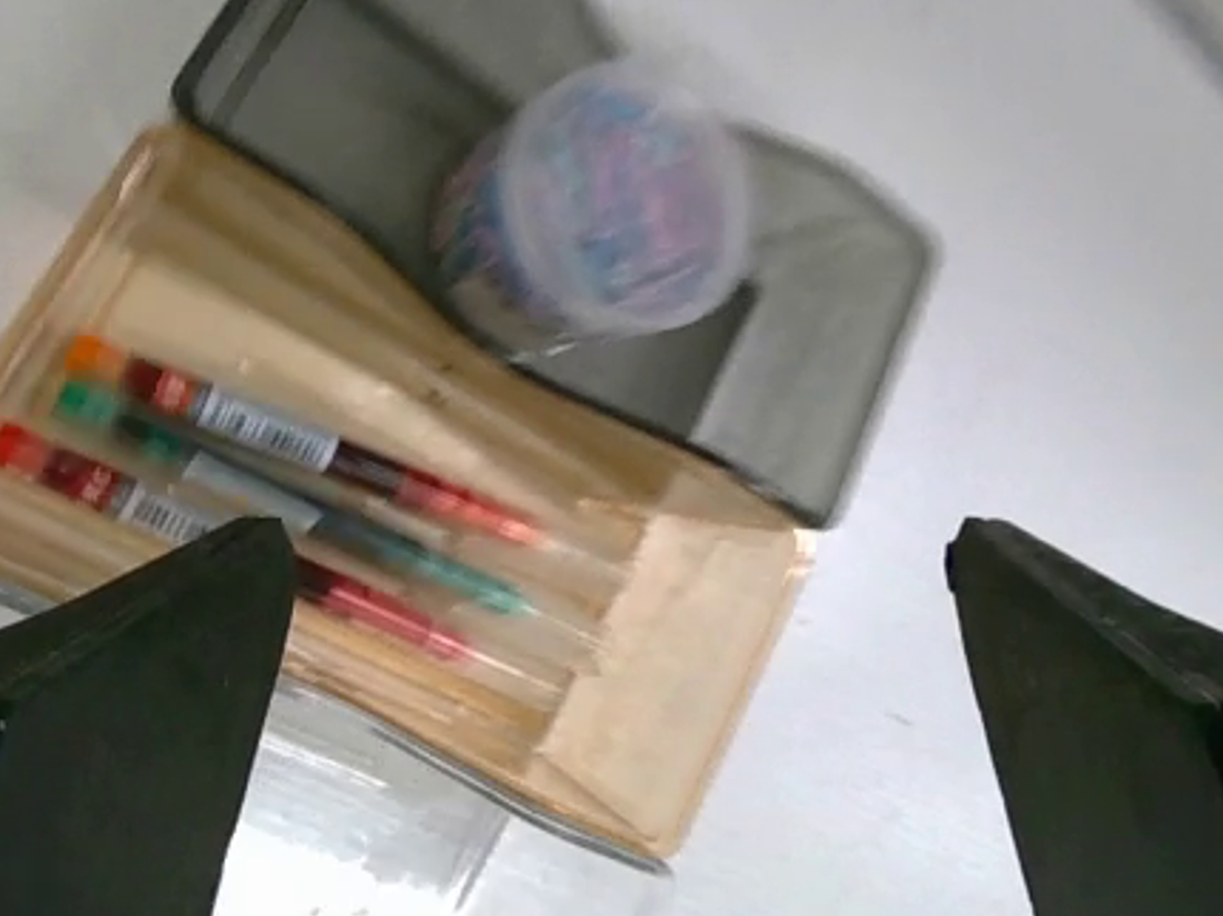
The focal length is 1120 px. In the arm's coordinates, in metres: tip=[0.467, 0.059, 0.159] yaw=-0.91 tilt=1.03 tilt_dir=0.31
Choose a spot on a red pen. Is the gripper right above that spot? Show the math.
Red pen: at (132, 504)
Spot straight below the gripper: (362, 512)
Offset right in the picture ≈ -0.050 m
Offset up in the picture ≈ 0.002 m
Picture right, in the arm's axes = (cos(yaw), sin(yaw)) = (cos(-0.91), sin(-0.91)) = (0.614, -0.790)
Picture up, in the arm's axes = (-sin(yaw), cos(yaw)) = (0.790, 0.614)
Move = offset right · picture right + offset up · picture up = -0.050 · (0.614, -0.790) + 0.002 · (0.790, 0.614) = (-0.029, 0.041) m
New position = tip + move = (0.467, 0.059) + (-0.029, 0.041) = (0.438, 0.100) m
Distance to move = √((-0.029)² + 0.041²) = 0.050 m
Lined up (within 0.02 m)? 0.050 ≥ 0.02, so no
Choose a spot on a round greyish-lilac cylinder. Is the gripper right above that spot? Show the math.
Round greyish-lilac cylinder: at (595, 234)
Spot straight below the gripper: (362, 512)
Offset right in the picture ≈ 0.041 m
Offset up in the picture ≈ 0.062 m
Picture right, in the arm's axes = (cos(yaw), sin(yaw)) = (cos(-0.91), sin(-0.91)) = (0.614, -0.790)
Picture up, in the arm's axes = (-sin(yaw), cos(yaw)) = (0.790, 0.614)
Move = offset right · picture right + offset up · picture up = 0.041 · (0.614, -0.790) + 0.062 · (0.790, 0.614) = (0.074, 0.006) m
New position = tip + move = (0.467, 0.059) + (0.074, 0.006) = (0.541, 0.065) m
Distance to move = √(0.074² + 0.006²) = 0.074 m
Lined up (within 0.02 m)? 0.074 ≥ 0.02, so no
